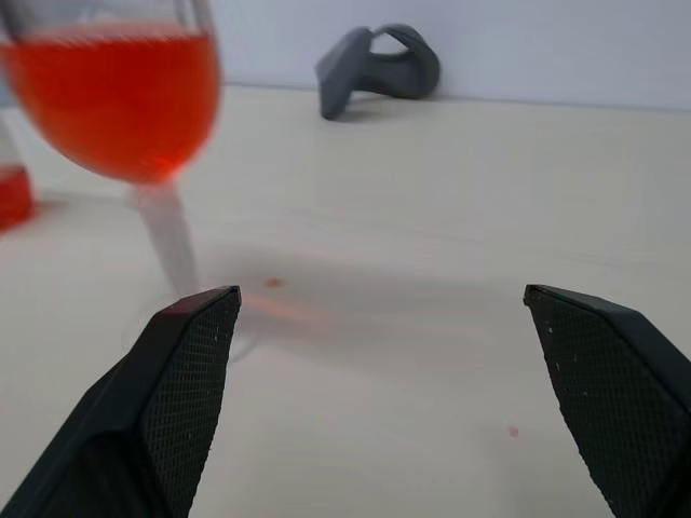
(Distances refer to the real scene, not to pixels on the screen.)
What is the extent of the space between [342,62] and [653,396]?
0.47 meters

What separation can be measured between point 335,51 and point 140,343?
47.1 centimetres

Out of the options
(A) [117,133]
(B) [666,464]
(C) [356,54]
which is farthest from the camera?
(C) [356,54]

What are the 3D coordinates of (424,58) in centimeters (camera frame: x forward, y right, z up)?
(53.6, 10.9, 24.8)

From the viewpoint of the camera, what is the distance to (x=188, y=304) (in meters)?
0.08

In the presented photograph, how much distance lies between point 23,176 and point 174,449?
346 millimetres

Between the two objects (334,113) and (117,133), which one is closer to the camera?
(117,133)

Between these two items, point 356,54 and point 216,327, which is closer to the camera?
point 216,327

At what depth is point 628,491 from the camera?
0.219 ft

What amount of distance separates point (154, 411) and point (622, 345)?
0.07 metres

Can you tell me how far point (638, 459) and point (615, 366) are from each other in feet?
0.05

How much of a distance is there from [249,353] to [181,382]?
133mm

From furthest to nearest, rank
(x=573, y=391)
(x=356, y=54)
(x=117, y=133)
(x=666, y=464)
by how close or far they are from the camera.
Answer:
(x=356, y=54) > (x=117, y=133) > (x=573, y=391) > (x=666, y=464)

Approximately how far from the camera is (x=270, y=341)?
0.20m

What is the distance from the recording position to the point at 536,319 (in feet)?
0.33

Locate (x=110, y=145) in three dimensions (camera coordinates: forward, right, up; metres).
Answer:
(0.141, -0.076, 0.037)

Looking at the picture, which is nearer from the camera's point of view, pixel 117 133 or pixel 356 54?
pixel 117 133

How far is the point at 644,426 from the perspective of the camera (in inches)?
2.50

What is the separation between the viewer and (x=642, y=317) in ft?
0.24

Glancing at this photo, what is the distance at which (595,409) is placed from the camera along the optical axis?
0.07 meters

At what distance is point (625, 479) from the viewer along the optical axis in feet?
0.22

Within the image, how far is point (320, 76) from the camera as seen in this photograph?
480 millimetres

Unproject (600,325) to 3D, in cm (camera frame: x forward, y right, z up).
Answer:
(7.4, 4.6, -1.2)
